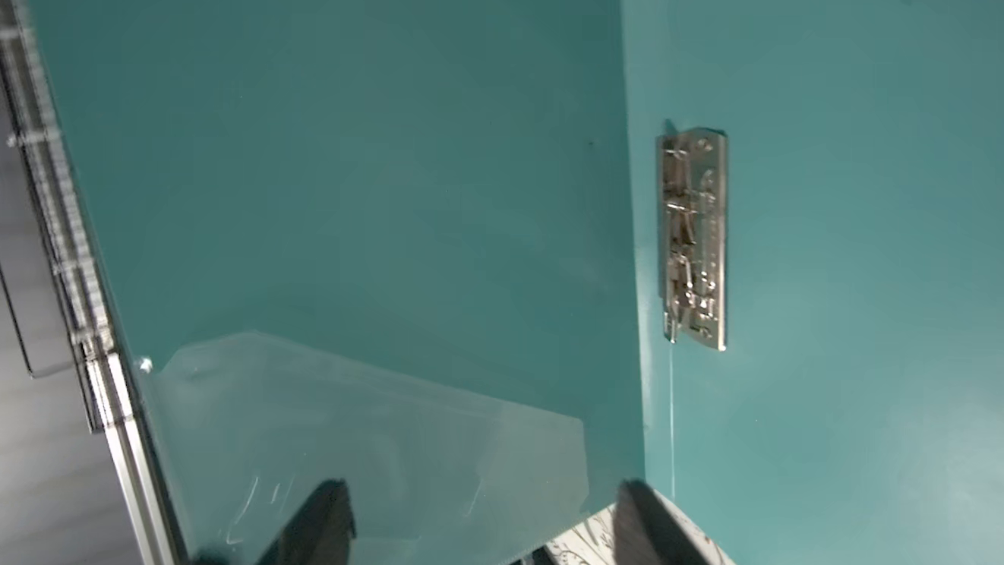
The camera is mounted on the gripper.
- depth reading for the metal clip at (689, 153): 24.1cm.
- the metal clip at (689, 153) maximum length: 9.7cm.
